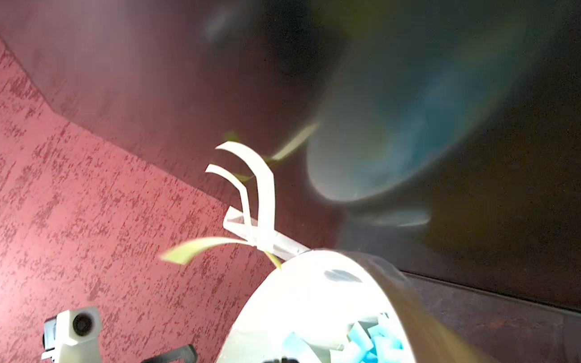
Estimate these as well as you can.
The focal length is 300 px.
Give me the range from the camera to the spot at pixel [574, 215].
A: 16 cm
B: 24 cm
C: 10 cm
Answer:
C
how far apart the spot at pixel [214, 356] and the spot at pixel [264, 356]
A: 13 cm
B: 42 cm
C: 77 cm
D: 23 cm
Answer:
B
How far off is the spot at pixel [264, 356] from whoever took this picture?
A: 33 cm
B: 52 cm
C: 83 cm
Answer:
A
Give an estimate of the distance between the spot at pixel [224, 61] and the spot at pixel [92, 47].
A: 8 cm
B: 13 cm
Answer:
A
Guess how far the spot at pixel [92, 47] is from the lens.
A: 14 cm
B: 23 cm
Answer:
A
From this vantage point, how far off is the spot at pixel [224, 61]?
A: 11 cm
B: 33 cm
C: 19 cm
Answer:
A
Give me the depth of the spot at pixel [214, 356].
A: 107 cm
B: 67 cm
Answer:
B
Which one is farther, camera-wise: the spot at pixel [330, 302] or the spot at pixel [162, 117]?
A: the spot at pixel [330, 302]
B: the spot at pixel [162, 117]
Answer:
A
